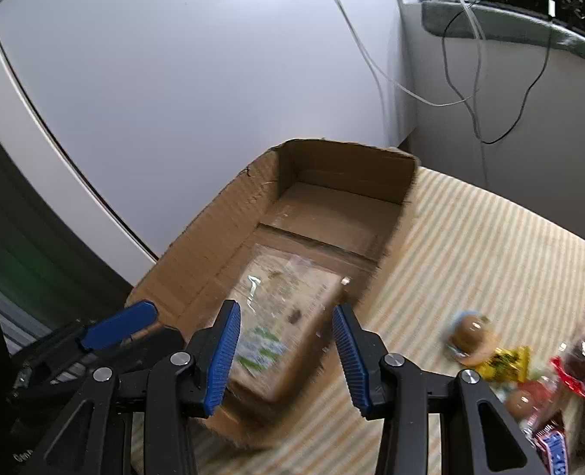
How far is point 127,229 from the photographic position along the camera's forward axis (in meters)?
0.222

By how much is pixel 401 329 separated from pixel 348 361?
4.63 inches

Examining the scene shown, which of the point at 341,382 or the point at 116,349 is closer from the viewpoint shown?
the point at 116,349

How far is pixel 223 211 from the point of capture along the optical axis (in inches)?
10.13

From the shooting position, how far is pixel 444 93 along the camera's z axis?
440 mm

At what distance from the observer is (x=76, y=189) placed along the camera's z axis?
0.168m

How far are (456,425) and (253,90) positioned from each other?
31.5 cm

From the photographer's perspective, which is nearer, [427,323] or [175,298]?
[427,323]

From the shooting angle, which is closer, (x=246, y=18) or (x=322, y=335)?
(x=322, y=335)

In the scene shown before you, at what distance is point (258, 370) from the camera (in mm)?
152

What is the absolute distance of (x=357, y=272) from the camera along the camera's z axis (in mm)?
220

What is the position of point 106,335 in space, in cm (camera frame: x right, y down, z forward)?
(-11.0, 5.9, 12.2)

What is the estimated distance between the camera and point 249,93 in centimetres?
25.9

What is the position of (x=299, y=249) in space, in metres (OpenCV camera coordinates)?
(0.007, 0.012, 0.254)

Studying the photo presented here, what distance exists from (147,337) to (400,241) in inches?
6.60

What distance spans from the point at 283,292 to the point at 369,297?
0.061 meters

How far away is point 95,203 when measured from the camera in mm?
186
